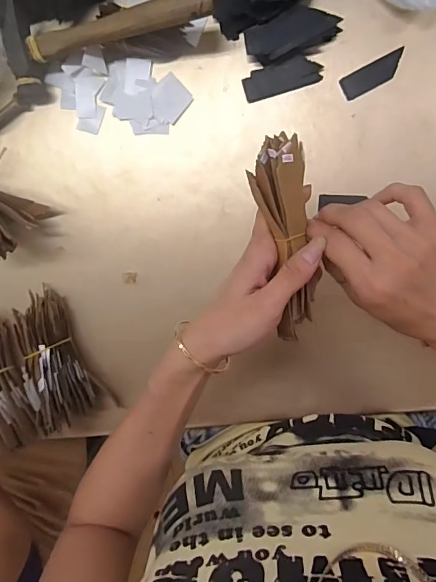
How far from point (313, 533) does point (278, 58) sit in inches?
15.31

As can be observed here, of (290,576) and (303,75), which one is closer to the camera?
(290,576)

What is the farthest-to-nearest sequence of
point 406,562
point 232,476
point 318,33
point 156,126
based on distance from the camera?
point 156,126 → point 318,33 → point 232,476 → point 406,562

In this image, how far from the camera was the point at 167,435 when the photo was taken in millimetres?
346

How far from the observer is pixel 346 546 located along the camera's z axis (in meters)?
0.233

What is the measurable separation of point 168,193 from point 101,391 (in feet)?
0.741

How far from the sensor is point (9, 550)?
44.5cm

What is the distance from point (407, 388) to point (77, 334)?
1.143ft

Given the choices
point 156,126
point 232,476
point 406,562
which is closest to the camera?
point 406,562

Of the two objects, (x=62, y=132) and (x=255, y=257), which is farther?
(x=62, y=132)

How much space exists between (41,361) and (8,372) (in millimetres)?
55

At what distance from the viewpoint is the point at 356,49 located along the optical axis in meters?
0.385

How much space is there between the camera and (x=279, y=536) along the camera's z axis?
0.803 ft

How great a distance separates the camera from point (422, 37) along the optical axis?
0.375 metres

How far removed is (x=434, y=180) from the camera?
0.395 metres

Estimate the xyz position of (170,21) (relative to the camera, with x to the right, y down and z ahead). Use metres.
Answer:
(-0.042, -0.240, 0.359)

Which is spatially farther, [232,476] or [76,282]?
[76,282]

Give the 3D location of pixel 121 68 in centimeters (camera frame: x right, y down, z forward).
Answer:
(-9.9, -22.8, 41.6)

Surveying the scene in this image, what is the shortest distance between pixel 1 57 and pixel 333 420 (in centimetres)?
47.9

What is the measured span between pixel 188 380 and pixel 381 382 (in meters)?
0.211

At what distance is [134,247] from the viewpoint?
44.2 centimetres

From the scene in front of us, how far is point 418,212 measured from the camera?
26.9 cm

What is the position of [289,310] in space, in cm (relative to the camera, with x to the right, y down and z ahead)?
(5.2, 1.4, 30.6)
